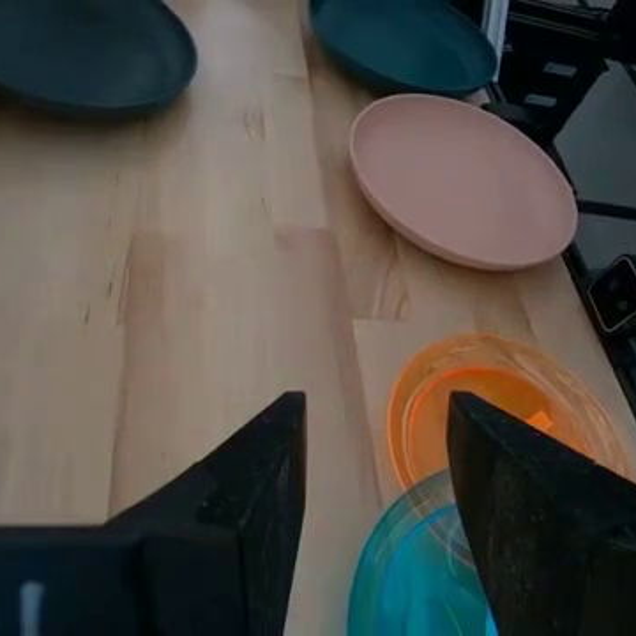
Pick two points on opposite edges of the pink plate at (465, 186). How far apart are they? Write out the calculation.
True size ~ 19.8 cm
Opposite edges: (352, 129), (572, 239)
Size in pixels = sqrt((572 - 352)**2 + (239 - 129)**2) = 246 px
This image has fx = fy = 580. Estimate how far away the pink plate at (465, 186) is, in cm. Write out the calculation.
Depth = focal length * true size / size in pixels = 580 * 19.8 / 246 = 46.7 cm
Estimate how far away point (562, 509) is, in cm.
6.5
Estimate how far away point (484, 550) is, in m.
0.088
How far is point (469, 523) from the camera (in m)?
0.095
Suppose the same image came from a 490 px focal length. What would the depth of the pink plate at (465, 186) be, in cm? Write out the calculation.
Depth = focal length * true size / size in pixels = 490 * 19.8 / 246 = 39.4 cm
